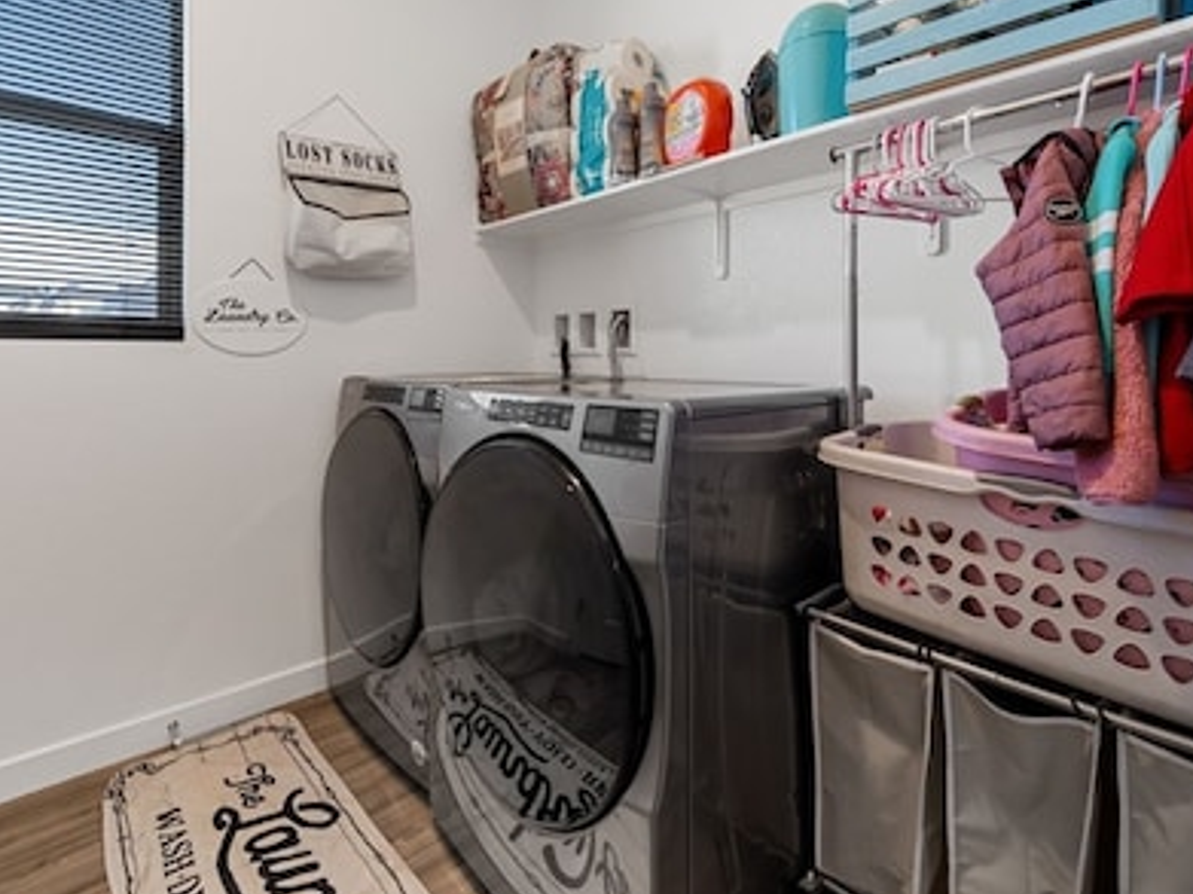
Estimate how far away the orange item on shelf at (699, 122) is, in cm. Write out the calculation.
Endpoints: (699, 77), (698, 162)
Physical size ~ 21.2 cm
Apparent size = sqrt((699 - 698)**2 + (162 - 77)**2) = 85 px
Focal length ~ 660 px
Distance from the camera = focal length * physical size / apparent size = 660 * 21.2 / 85 = 164.6 cm
